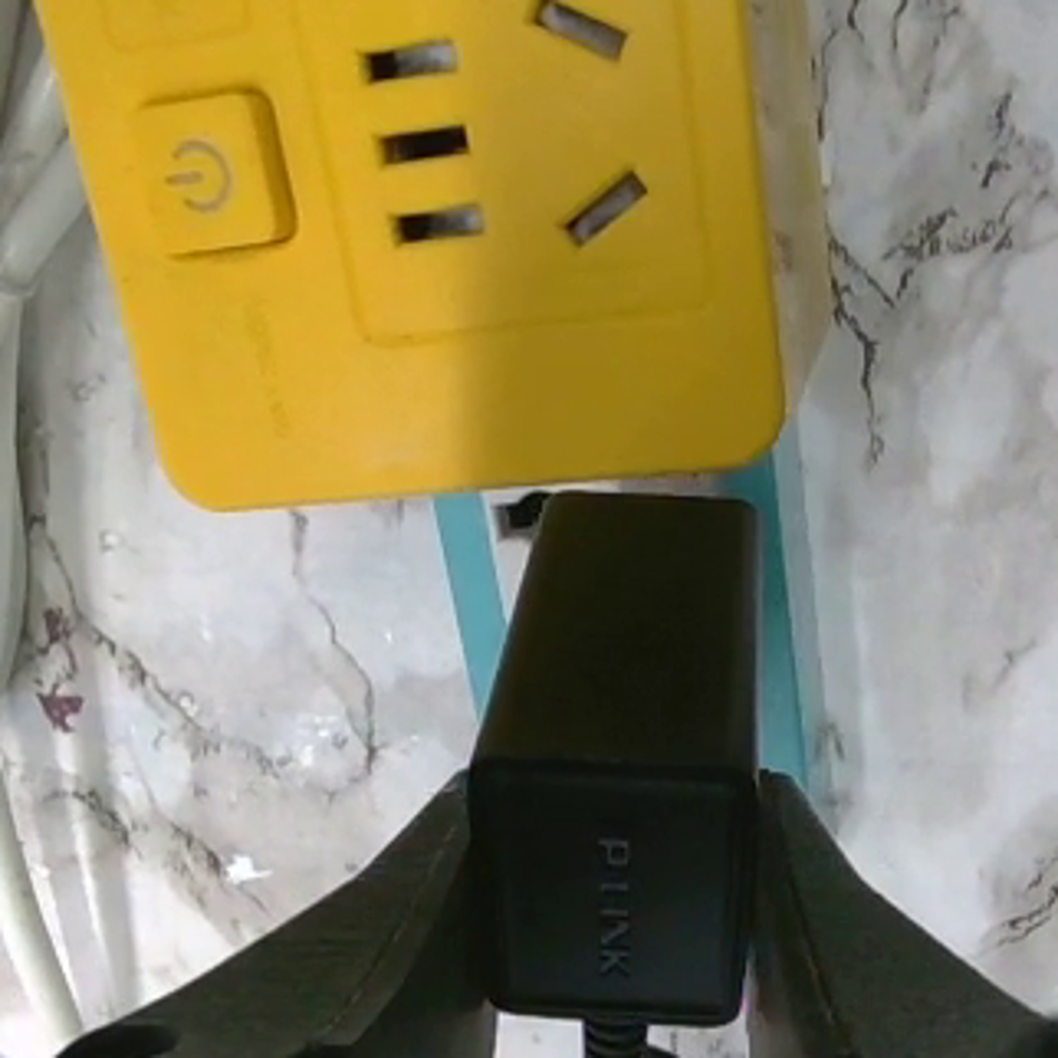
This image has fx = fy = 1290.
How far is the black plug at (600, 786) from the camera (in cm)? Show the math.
Real span ≈ 2.6 cm
Opposite edges: (471, 786), (757, 786)
Span in the image = 757 − 471 = 286 px
Depth = focal length × real span / span in the image = 1290 × 2.6 / 286 = 11.7 cm
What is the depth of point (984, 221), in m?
0.185
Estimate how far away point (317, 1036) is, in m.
0.074
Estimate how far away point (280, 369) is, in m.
0.114
